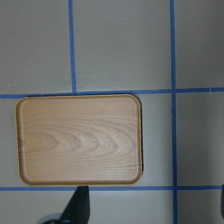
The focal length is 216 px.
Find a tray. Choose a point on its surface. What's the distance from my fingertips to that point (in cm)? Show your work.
Where the fingertips would meet: pixel (153, 190), depth ≈ 16.0 cm
Tray: pixel (77, 140), depth ≈ 53.8 cm
Forward = object depth - fingertip depth = 53.8 - 16.0 = 37.8 cm
Right of the fingertips ≈ -16.2 cm
Down from the fingertips ≈ 1.4 cm
Total distance = √(forward² + right² + down²) = √(37.8² + (-16.2)² + 1.4²) = 41.1 cm
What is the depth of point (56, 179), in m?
0.55
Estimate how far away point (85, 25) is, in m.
0.52
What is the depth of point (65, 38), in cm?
52.5
